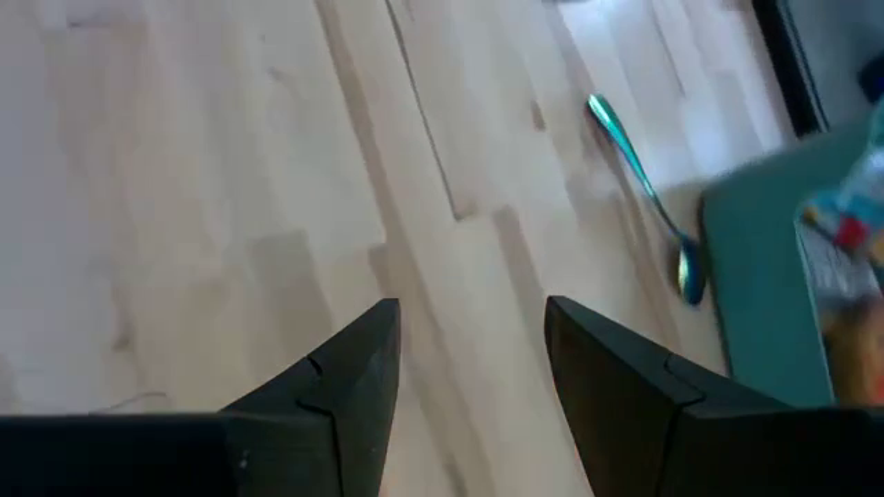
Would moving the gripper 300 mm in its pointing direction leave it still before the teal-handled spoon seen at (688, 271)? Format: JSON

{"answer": false}

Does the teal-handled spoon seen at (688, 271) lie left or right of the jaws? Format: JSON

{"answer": "right"}

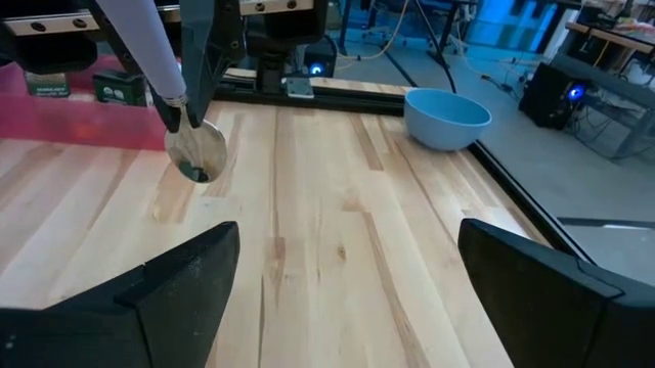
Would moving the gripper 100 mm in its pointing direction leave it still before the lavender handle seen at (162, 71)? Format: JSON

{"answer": false}

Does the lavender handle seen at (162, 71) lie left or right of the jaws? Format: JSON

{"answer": "left"}

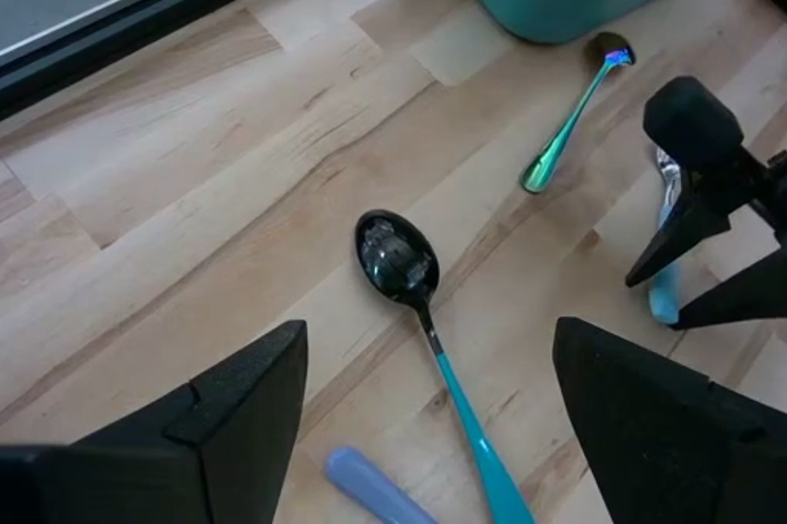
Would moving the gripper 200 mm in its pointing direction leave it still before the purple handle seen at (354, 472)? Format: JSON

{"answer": false}

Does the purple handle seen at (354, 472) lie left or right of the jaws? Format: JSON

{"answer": "left"}

